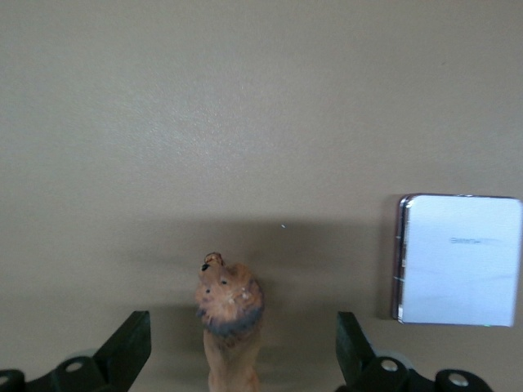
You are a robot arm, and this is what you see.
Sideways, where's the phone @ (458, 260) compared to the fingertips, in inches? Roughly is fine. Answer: right: 5 in
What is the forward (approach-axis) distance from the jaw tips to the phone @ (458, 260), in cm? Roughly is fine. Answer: ~4 cm
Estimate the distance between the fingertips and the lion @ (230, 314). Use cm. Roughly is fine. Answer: ~2 cm
